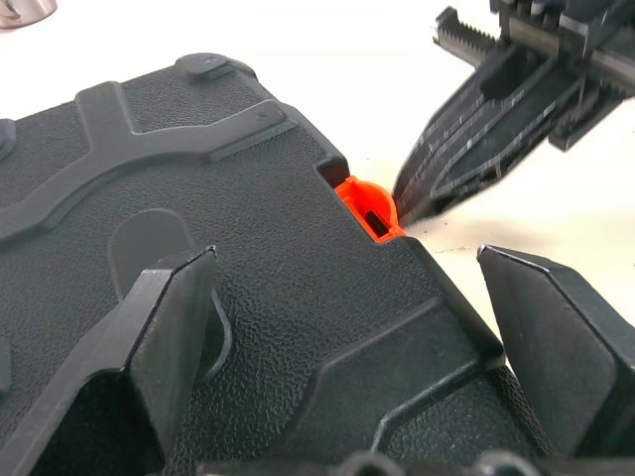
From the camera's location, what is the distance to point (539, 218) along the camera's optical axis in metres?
0.175

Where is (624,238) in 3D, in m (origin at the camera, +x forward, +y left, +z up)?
(0.166, -0.133, 0.001)

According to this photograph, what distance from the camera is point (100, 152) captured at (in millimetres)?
154

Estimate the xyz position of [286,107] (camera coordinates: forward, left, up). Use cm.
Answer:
(16.1, 1.2, 5.5)

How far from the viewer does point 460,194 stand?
13.3 cm

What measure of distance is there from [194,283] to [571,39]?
12.3cm

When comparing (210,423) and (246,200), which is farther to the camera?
(246,200)

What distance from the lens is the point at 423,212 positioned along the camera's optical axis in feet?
0.453

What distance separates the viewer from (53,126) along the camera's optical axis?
0.174 metres

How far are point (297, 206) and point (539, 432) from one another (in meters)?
0.092

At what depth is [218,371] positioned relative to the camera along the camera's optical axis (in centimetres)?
10.3

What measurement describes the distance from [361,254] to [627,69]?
90mm

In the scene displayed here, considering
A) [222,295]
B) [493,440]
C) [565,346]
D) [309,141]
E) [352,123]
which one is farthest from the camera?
[352,123]

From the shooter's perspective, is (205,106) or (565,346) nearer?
(565,346)

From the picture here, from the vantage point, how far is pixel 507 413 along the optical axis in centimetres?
9.3

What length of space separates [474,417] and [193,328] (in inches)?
2.73

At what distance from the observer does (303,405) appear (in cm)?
9.6

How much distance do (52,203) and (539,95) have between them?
0.168 metres

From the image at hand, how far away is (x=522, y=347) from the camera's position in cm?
8.3

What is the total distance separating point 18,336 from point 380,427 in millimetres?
107

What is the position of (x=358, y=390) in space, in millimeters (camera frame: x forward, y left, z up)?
(97, -11, -37)

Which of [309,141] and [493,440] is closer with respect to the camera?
[493,440]

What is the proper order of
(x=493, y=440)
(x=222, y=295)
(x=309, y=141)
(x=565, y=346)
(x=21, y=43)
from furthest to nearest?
1. (x=21, y=43)
2. (x=309, y=141)
3. (x=222, y=295)
4. (x=493, y=440)
5. (x=565, y=346)
